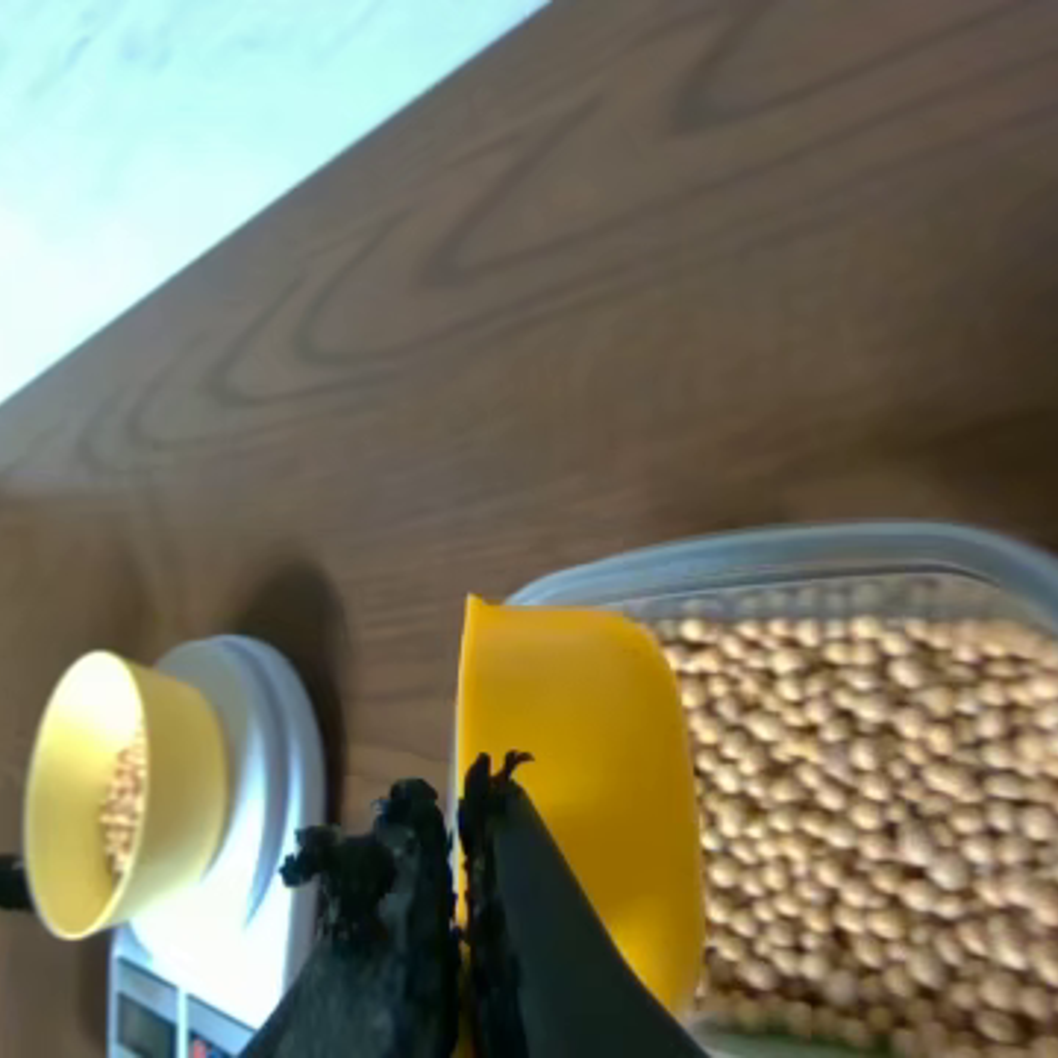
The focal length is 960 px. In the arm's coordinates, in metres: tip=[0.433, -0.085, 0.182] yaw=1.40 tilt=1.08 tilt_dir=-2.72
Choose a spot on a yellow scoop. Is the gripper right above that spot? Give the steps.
Yellow scoop: pixel (556, 703)
Going straight down, the gripper lands at: (965, 897)
Error right in the picture ≈ 0.003 m
Error up in the picture ≈ 0.020 m
Picture right, in the arm's axes = (cos(yaw), sin(yaw)) = (cos(1.40), sin(1.40)) = (0.170, 0.985)
Picture up, in the arm's axes = (-sin(yaw), cos(yaw)) = (-0.985, 0.170)
Move = error right × picture right + error up × picture up = 0.003 × (0.170, 0.985) + 0.020 × (-0.985, 0.170) = (-0.019, 0.006) m
New position = tip + move = (0.433, -0.085) + (-0.019, 0.006) = (0.414, -0.079) m
Distance to move = √((-0.019)² + 0.006²) = 0.01992 m
Lined up (within 0.02 m)? 0.01992 < 0.02, so yes
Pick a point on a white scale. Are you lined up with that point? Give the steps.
White scale: pixel (210, 953)
Going straight down, the gripper lands at: (965, 897)
Error right in the picture ≈ -0.327 m
Error up in the picture ≈ -0.019 m
Picture right, in the arm's axes = (cos(yaw), sin(yaw)) = (cos(1.40), sin(1.40)) = (0.170, 0.985)
Picture up, in the arm's axes = (-sin(yaw), cos(yaw)) = (-0.985, 0.170)
Move = error right × picture right + error up × picture up = -0.327 × (0.170, 0.985) + (-0.019) × (-0.985, 0.170) = (-0.037, -0.325) m
New position = tip + move = (0.433, -0.085) + (-0.037, -0.325) = (0.396, -0.410) m
Distance to move = √((-0.037)² + (-0.325)²) = 0.327 m
Lined up (within 0.02 m)? 0.327 ≥ 0.02, so no
